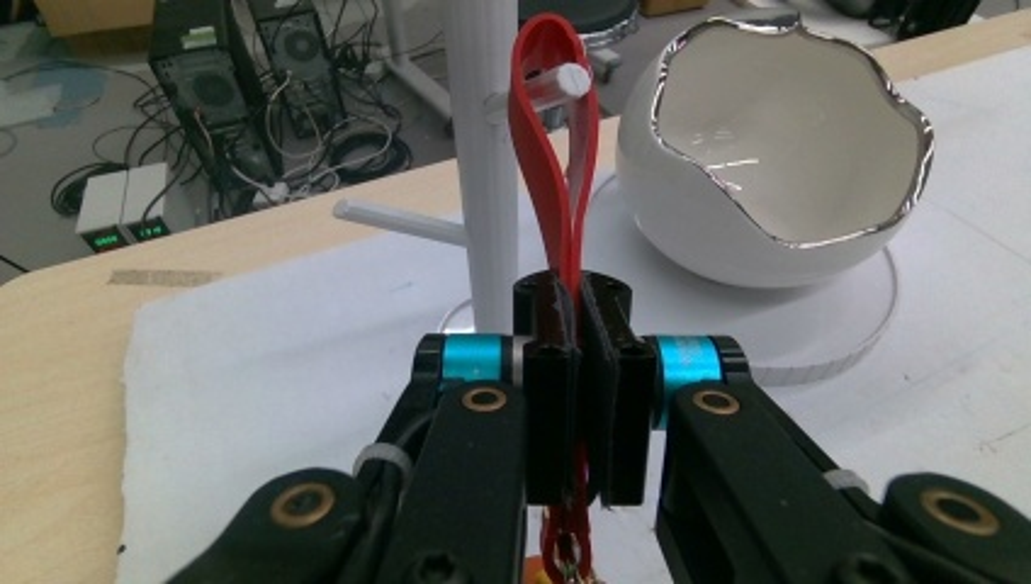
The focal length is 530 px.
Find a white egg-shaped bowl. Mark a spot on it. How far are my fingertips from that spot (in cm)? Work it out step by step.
Where the fingertips would meet: pixel (560, 327), depth ≈ 11.4 cm
White egg-shaped bowl: pixel (781, 159), depth ≈ 28.6 cm
Ahead = object depth − fingertip depth = 28.6 − 11.4 = 17.2 cm
Right of the fingertips ≈ 13.5 cm
Down from the fingertips ≈ -8.0 cm
Distance = √(ahead² + right² + down²) = √(17.2² + 13.5² + (-8.0)²) = 23.3 cm
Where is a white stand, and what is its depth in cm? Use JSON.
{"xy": [487, 159], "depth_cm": 16.1}
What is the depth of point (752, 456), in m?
0.061
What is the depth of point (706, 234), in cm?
22.6
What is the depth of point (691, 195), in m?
0.218
